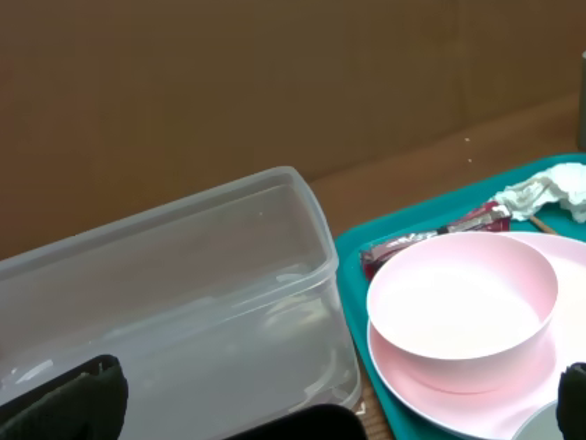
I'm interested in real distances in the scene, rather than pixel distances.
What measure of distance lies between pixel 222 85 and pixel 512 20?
38.9 cm

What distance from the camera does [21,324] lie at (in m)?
0.43

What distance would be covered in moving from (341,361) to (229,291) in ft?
0.60

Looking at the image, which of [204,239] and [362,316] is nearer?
[362,316]

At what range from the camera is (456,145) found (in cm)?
58.8

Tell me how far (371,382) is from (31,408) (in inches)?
9.67

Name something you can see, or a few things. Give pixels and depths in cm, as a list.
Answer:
- tissue (574, 192): 36.1 cm
- wrapper (479, 220): 37.2 cm
- tub (148, 317): 44.5 cm

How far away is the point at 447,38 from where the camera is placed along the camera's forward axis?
0.57m

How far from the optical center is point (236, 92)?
0.57m

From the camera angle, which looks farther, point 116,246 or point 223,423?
point 116,246

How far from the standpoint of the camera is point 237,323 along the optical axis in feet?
0.82

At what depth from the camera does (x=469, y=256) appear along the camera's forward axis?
0.31m

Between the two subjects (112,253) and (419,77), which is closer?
(112,253)

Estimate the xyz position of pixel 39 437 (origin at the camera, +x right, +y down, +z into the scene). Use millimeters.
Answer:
(-39, 33, 74)

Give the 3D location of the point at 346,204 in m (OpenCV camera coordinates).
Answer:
(0.065, -0.018, 0.537)

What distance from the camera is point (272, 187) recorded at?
40.1 centimetres

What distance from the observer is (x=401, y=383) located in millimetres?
273

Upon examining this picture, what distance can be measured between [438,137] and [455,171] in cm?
11.5
